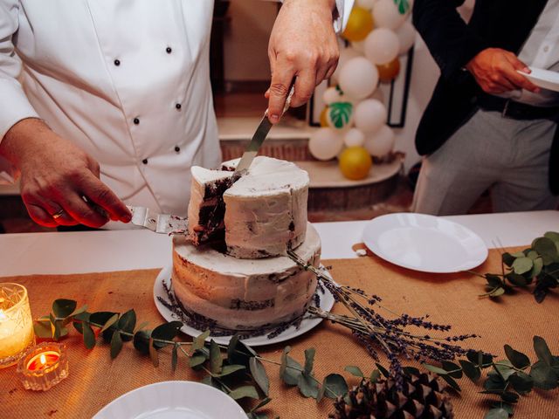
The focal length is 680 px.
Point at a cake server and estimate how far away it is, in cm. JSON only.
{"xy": [258, 138], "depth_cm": 105.4}
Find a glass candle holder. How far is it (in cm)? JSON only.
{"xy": [43, 366], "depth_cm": 93.7}
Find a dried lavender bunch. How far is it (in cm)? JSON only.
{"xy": [386, 329], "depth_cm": 97.2}
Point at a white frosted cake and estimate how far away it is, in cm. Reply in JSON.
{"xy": [247, 246], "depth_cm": 101.4}
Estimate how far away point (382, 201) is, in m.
2.976
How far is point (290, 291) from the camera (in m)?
1.021
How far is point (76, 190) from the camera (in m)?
0.989
